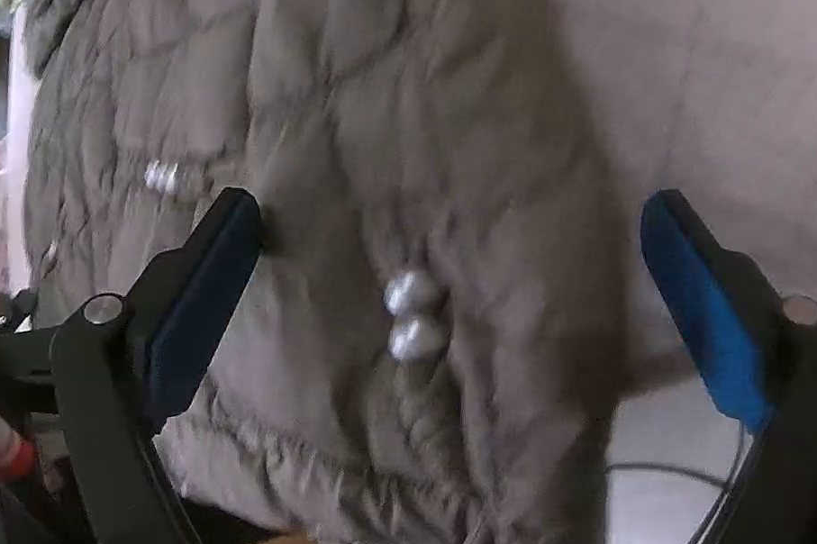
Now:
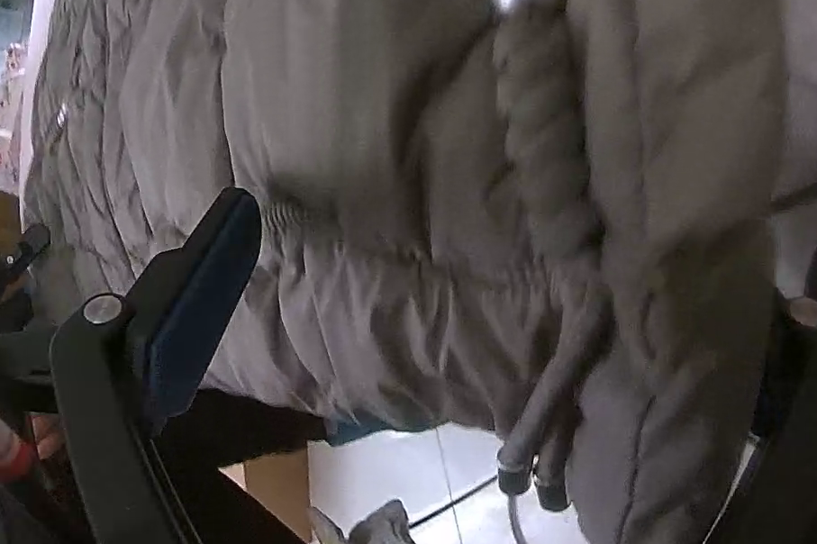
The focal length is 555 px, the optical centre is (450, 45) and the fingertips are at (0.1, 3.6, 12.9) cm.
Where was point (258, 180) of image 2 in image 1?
[238, 399]
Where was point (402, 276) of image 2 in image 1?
[357, 479]
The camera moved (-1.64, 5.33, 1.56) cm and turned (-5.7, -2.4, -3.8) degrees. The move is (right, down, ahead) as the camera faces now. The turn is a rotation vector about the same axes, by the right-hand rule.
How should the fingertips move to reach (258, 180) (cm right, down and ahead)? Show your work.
In image 1: (238, 399)
Lens distortion: too large to triangulate
Depth ≈ 12.4 cm
Right of the camera ≈ -4.6 cm
Down from the camera ≈ 3.2 cm
From the fingertips = (right, down, depth) - fingertips = (-4.6, 3.2, 12.4) - (0.1, 3.6, 12.9) = (-4.7, -0.4, -0.5) cm
If I closed now, would that point be between the fingertips? maybe
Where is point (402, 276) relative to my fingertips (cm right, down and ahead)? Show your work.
In image 1: (357, 479)
Lens distortion: too large to triangulate
Depth ≈ 9.5 cm
Right of the camera ≈ -0.9 cm
Down from the camera ≈ 4.2 cm
From the fingertips = (right, down, depth) - fingertips = (-0.9, 4.2, 9.5) - (0.1, 3.6, 12.9) = (-1.0, 0.6, -3.4) cm
If I closed now, would that point be between the fingertips? maybe
